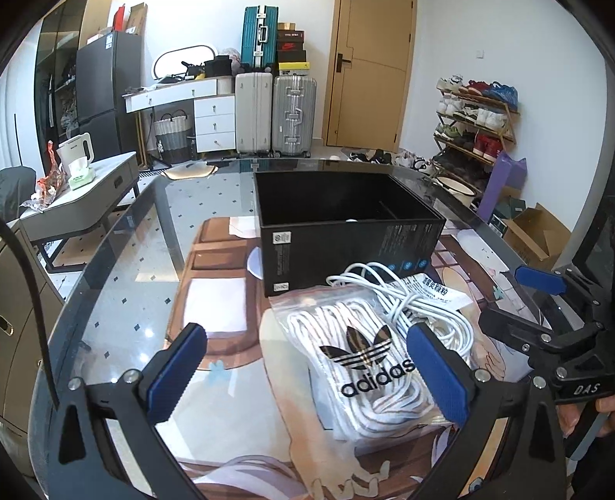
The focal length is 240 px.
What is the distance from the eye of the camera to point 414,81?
6.345ft

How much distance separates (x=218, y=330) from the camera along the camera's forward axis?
17.7cm

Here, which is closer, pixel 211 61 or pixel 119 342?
pixel 119 342

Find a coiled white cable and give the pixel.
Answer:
[406, 299]

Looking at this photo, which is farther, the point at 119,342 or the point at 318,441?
the point at 119,342

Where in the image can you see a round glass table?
(126, 277)

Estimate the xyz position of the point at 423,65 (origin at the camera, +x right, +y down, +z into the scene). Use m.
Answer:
(1.206, -1.924, 1.709)

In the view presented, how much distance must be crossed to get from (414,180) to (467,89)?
1.37 metres

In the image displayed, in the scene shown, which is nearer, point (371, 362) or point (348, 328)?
point (371, 362)

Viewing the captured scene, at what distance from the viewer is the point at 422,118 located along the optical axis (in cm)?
201.3

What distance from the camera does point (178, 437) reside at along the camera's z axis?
10.2 cm

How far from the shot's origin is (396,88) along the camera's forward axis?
2061 millimetres

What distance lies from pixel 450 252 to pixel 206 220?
343 mm

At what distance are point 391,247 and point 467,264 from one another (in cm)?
16.0

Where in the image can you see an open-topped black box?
(339,222)

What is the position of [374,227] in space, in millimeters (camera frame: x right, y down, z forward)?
(55, -18, 189)

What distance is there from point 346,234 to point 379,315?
68 mm

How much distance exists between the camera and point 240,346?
16.8 cm

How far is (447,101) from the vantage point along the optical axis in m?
1.32

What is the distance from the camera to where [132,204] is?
0.35 meters
